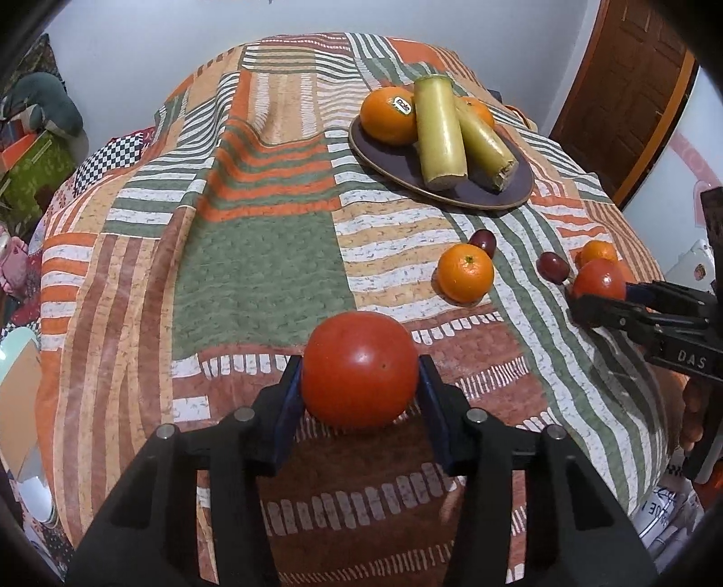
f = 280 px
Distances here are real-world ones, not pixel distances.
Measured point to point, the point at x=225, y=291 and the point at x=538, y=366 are 185 mm apart.
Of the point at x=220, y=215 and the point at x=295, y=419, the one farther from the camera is the point at x=220, y=215.
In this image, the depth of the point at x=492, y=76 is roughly 1181 mm.
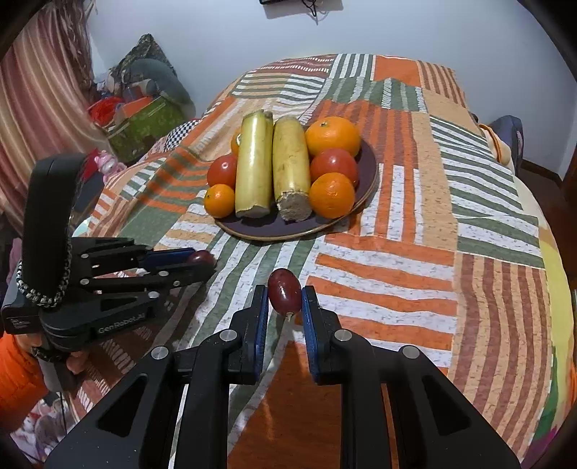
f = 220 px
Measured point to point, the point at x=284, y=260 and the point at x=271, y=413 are 116 mm apart.
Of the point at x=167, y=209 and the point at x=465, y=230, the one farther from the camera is the point at x=167, y=209.
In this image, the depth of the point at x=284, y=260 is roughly 177 mm.
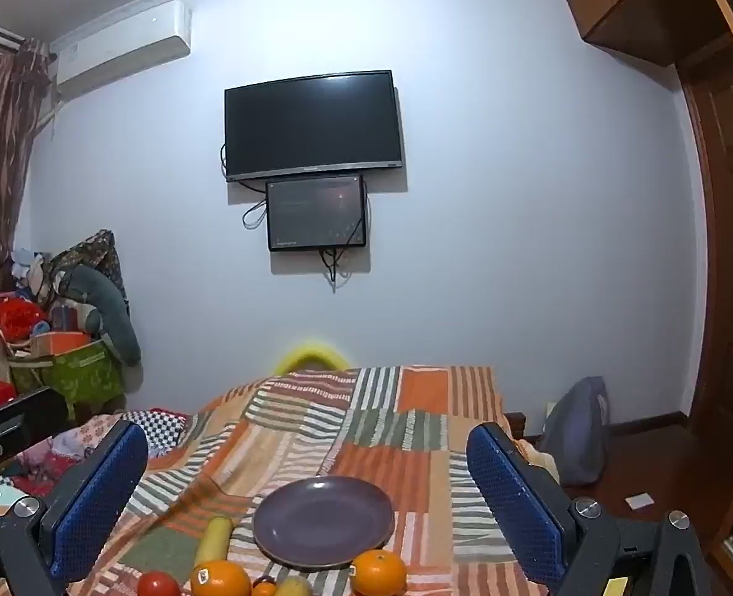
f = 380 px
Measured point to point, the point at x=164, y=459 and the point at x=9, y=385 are 670 mm apart.
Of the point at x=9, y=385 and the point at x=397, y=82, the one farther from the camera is the point at x=397, y=82.
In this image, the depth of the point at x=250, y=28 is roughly 1455 mm.
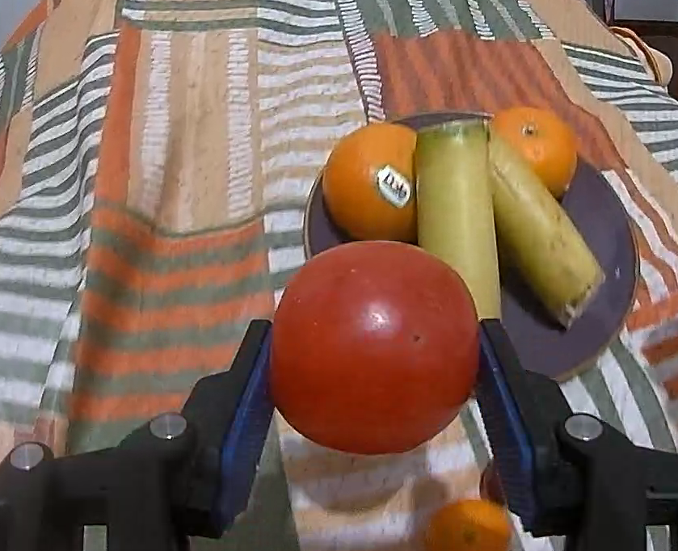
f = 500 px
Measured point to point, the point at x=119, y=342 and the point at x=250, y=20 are 283 mm apart.
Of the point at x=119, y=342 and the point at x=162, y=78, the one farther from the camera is the point at x=162, y=78.
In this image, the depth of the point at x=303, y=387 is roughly 96 mm.
